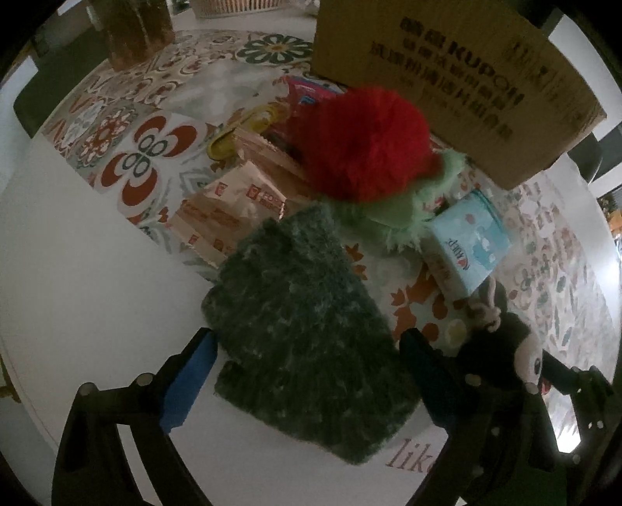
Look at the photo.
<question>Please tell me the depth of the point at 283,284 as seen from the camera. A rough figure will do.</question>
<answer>10 cm</answer>
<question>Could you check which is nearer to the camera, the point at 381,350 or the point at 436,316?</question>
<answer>the point at 381,350</answer>
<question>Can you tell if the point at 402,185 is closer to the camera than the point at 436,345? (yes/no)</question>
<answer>yes</answer>
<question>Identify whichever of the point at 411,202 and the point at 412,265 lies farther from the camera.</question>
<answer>the point at 412,265</answer>
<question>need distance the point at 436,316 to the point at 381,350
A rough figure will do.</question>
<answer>6 cm</answer>
